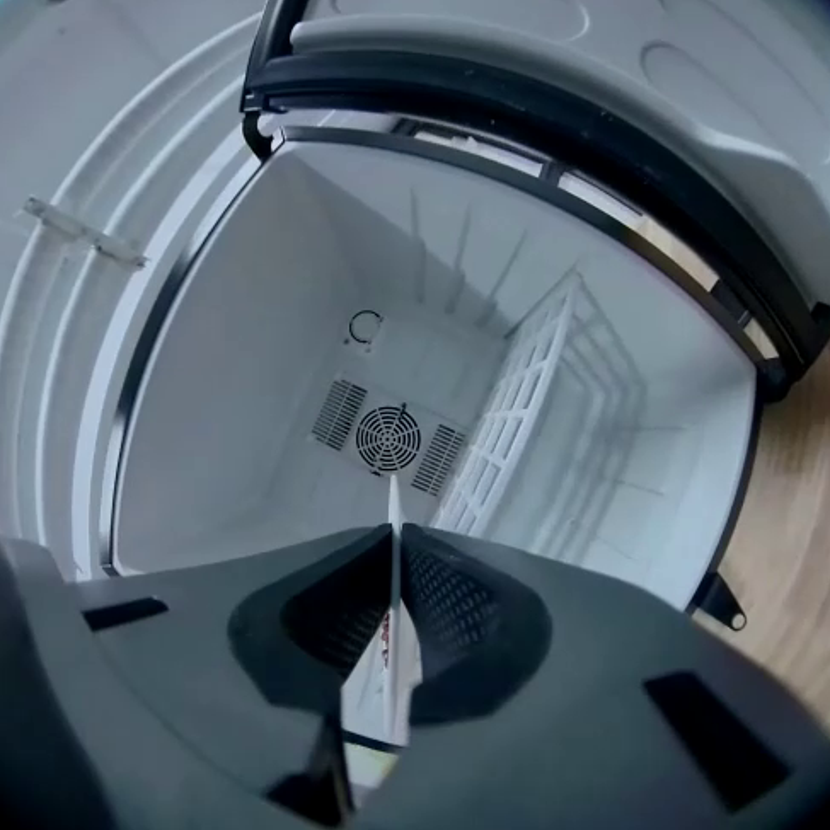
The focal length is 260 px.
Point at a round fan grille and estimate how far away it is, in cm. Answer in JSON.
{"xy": [387, 438], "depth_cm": 32.1}
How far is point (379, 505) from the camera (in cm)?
31.6
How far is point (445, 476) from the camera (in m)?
0.316
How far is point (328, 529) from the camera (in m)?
0.316
